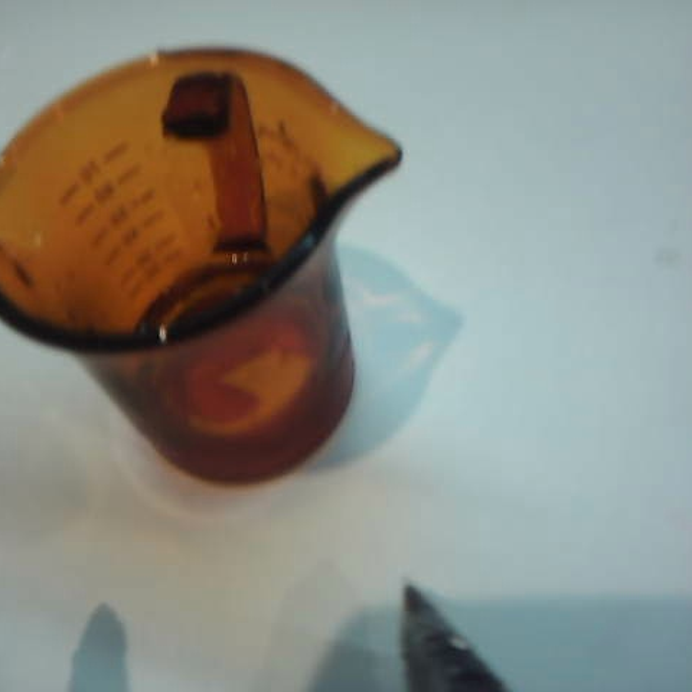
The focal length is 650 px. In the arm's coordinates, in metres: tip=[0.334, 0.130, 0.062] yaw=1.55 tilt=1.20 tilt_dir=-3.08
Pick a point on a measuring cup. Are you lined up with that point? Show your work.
Measuring cup: at (147, 231)
Where the gripper would land if lowered vertically: (241, 646)
Error right in the image ≈ -0.011 m
Error up in the image ≈ 0.069 m
Image right, in the arm's axes = (cos(yaw), sin(yaw)) = (cos(1.55), sin(1.55)) = (0.021, 1.000)
Image up, in the arm's axes = (-sin(yaw), cos(yaw)) = (-1.000, 0.021)
Move = error right × image right + error up × image up = -0.011 × (0.021, 1.000) + 0.069 × (-1.000, 0.021) = (-0.069, -0.010) m
Target = tip + move = (0.334, 0.130) + (-0.069, -0.010) = (0.265, 0.120) m
Length of the move = √((-0.069)² + (-0.010)²) = 0.070 m
Lined up (within 0.02 m)? 0.070 ≥ 0.02, so no
